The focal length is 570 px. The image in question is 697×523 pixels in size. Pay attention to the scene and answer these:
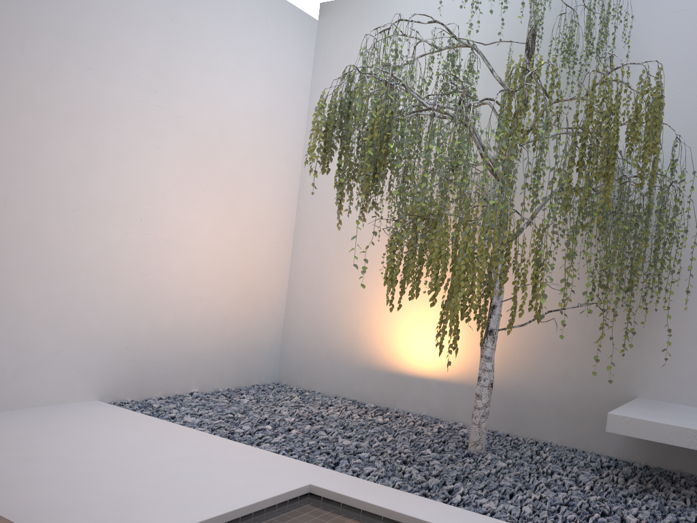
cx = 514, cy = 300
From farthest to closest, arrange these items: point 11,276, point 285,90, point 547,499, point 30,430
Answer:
point 285,90
point 11,276
point 30,430
point 547,499

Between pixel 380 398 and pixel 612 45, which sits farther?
pixel 380 398

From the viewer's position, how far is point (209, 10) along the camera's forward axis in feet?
13.7

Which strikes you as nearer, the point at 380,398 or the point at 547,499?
the point at 547,499

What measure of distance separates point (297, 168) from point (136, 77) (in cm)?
143

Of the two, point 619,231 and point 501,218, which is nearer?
point 501,218

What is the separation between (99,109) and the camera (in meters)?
3.59

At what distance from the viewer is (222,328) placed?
14.9 ft

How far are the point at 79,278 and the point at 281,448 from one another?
1.78 m

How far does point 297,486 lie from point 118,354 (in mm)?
2155

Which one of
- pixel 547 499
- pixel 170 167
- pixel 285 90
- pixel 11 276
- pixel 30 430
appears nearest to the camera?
pixel 547 499

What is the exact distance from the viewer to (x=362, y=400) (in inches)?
184

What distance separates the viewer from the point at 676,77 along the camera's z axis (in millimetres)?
3667

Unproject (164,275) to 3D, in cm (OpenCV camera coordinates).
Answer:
(-247, -18, 408)

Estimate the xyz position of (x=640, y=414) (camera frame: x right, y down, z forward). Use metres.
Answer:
(0.73, 0.62, 3.13)

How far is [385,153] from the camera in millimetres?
2733

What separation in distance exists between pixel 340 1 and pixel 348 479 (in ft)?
13.6

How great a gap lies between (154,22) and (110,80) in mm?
524

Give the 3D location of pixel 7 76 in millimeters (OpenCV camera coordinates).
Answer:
(-2806, -1238, 3169)

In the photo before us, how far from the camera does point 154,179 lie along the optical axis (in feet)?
12.9

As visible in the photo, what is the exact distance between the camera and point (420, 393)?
443 centimetres

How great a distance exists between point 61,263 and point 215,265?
104cm

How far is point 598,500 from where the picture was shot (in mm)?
2903
